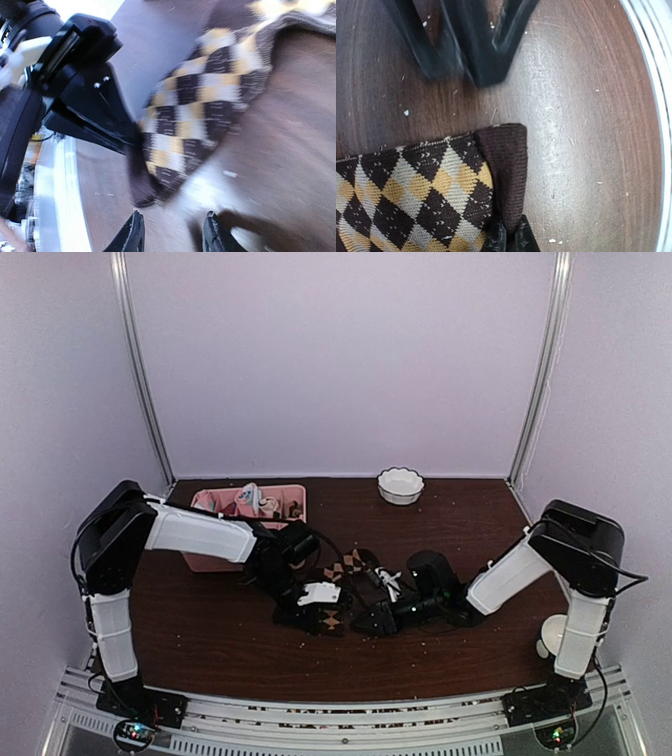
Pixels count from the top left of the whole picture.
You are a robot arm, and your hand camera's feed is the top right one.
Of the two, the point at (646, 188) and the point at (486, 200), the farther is the point at (646, 188).
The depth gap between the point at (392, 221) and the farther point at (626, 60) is 4.3 cm.
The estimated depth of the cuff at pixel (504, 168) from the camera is 8.7 cm.
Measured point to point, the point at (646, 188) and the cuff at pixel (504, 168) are 13.1 cm apart.
